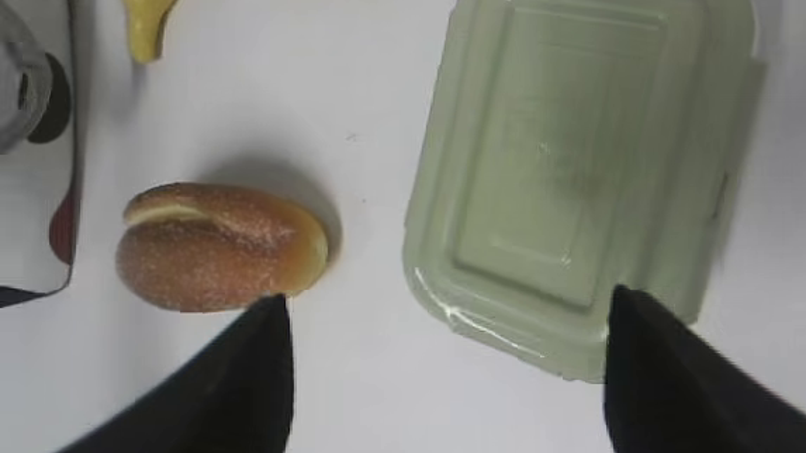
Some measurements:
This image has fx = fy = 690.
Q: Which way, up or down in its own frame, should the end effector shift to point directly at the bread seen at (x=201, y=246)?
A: Down
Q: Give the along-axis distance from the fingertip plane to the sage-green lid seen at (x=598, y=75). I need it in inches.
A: Approximately 4.5 inches
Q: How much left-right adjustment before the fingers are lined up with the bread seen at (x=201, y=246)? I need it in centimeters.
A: Left 10.6 centimeters
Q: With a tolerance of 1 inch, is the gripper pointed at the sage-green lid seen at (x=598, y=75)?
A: No
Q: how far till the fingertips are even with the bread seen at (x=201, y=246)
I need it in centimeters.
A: Approximately 17.5 centimeters
